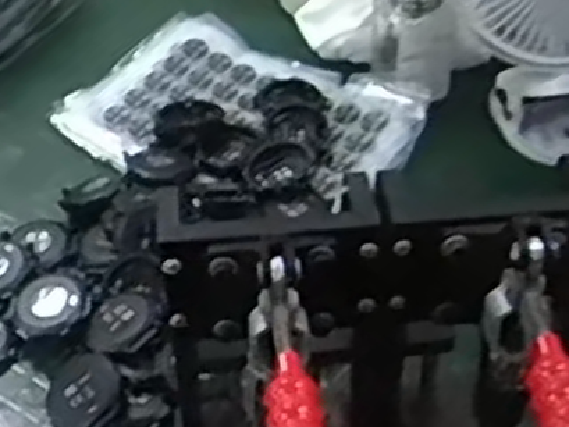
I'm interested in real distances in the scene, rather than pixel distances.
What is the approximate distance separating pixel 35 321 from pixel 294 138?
242 millimetres

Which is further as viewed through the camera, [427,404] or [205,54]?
[205,54]

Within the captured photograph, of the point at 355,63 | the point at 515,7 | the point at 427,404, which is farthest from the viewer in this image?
the point at 355,63

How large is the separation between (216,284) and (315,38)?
1.556 ft

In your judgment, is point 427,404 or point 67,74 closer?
point 427,404

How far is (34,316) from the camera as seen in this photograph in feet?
2.115

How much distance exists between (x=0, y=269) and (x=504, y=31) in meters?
0.419

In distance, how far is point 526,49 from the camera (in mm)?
822

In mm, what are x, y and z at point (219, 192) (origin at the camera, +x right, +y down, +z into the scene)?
(-46, -15, 725)

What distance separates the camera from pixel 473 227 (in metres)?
0.450

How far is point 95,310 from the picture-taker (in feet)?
2.142

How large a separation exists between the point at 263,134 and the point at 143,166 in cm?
9.7

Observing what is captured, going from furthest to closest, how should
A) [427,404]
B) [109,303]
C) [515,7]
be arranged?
[515,7] → [109,303] → [427,404]

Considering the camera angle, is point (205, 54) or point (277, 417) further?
point (205, 54)

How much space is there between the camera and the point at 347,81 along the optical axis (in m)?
0.832

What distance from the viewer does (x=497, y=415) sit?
0.485 m

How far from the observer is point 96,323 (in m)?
0.646

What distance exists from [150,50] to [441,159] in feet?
0.890

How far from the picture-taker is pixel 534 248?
1.370 feet

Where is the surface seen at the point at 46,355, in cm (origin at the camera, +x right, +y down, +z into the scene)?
(-15.2, 9.0, 65.3)

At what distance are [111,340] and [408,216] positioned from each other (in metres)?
0.256

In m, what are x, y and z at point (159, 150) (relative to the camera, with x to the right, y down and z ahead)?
(-0.095, -0.047, 0.771)

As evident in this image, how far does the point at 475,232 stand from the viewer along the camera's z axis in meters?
0.449
